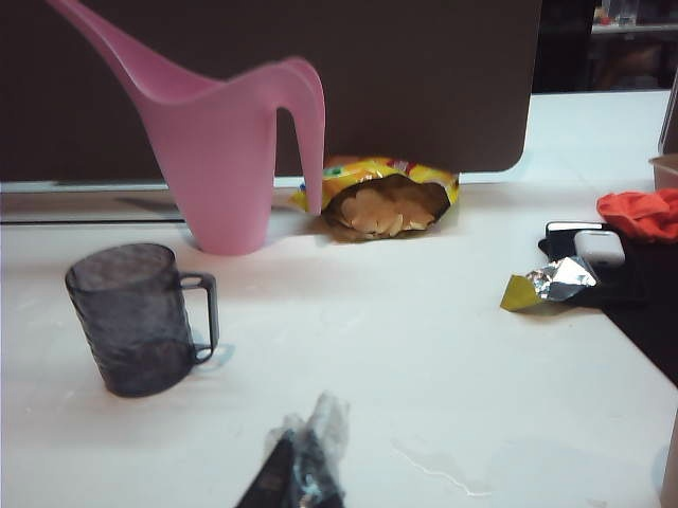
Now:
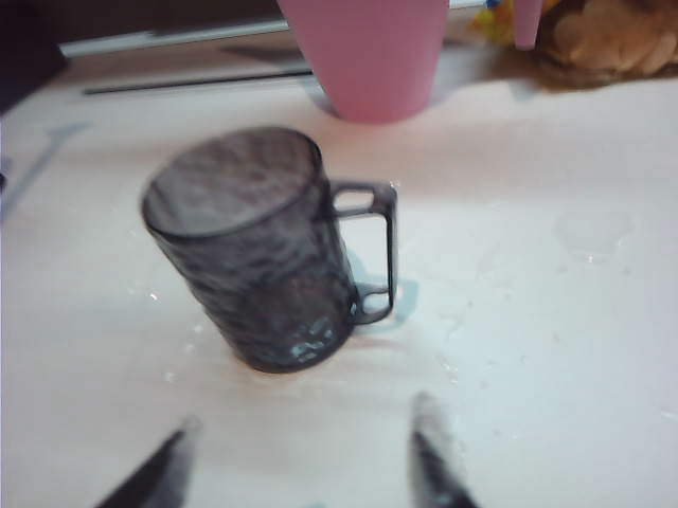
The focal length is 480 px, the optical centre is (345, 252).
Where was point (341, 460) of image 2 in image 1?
[171, 436]
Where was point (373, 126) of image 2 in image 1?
[225, 257]
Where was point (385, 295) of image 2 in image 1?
[214, 353]
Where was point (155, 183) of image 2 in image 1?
[72, 269]
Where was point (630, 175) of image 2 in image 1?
[368, 288]
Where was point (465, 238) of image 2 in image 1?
[270, 321]
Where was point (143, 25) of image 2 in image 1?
[51, 177]
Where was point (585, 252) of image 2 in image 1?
[333, 327]
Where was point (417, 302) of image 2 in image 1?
[233, 355]
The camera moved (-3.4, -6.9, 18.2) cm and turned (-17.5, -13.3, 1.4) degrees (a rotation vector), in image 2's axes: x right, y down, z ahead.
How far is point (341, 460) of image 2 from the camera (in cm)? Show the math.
Same point in image 1: (171, 436)
Lens distortion: small
Corrected for the turn = (171, 436) rotated by (17.5, 13.3, -1.4) degrees = (299, 278)
Shift in y = 278 − 460 = -182 px
Pixels from centre = 278 − 252 = 26 px
Depth = (focal length × move down − pixels from centre × move ahead) ÷ shift = (480 × (-6.9) − 26 × 18.2) ÷ (-182) = (-3312 − 473.2) ÷ (-182) = -3785.2 ÷ (-182) = 20.8 cm
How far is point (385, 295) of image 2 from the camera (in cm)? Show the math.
Same point in image 1: (214, 353)
Lens distortion: small
Corrected for the turn = (214, 353) rotated by (17.5, 13.3, -1.4) degrees = (331, 205)
Shift in y = 205 − 295 = -90 px
Pixels from centre = 205 − 252 = -47 px
Depth = (focal length × move down − pixels from centre × move ahead) ÷ shift = (480 × (-6.9) − (-47) × 18.2) ÷ (-90) = (-3312 − (-855.4)) ÷ (-90) = -2456.6 ÷ (-90) = 27.3 cm
